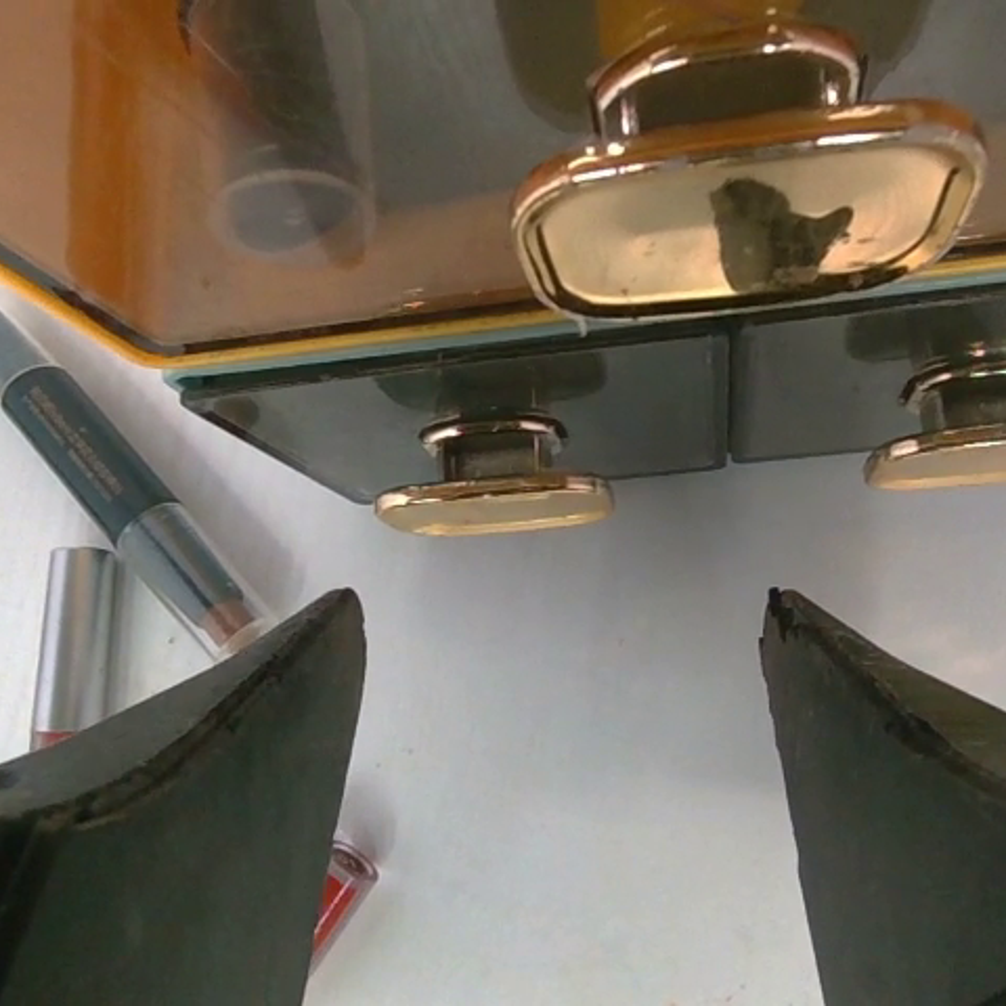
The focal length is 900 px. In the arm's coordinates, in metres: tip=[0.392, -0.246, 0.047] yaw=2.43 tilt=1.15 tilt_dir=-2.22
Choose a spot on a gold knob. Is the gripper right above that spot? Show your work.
Gold knob: at (501, 493)
Spot straight below the gripper: (586, 639)
Error right in the image ≈ -0.007 m
Error up in the image ≈ 0.018 m
Image right, in the arm's axes = (cos(yaw), sin(yaw)) = (cos(2.43), sin(2.43)) = (-0.757, 0.653)
Image up, in the arm's axes = (-sin(yaw), cos(yaw)) = (-0.653, -0.757)
Move = error right * image right + error up * image up = -0.007 * (-0.757, 0.653) + 0.018 * (-0.653, -0.757) = (-0.006, -0.018) m
New position = tip + move = (0.392, -0.246) + (-0.006, -0.018) = (0.386, -0.264) m
Length of the move = sqrt((-0.006)^2 + (-0.018)^2) = 0.019 m
Lined up (within 0.02 m)? 0.019 < 0.02, so yes
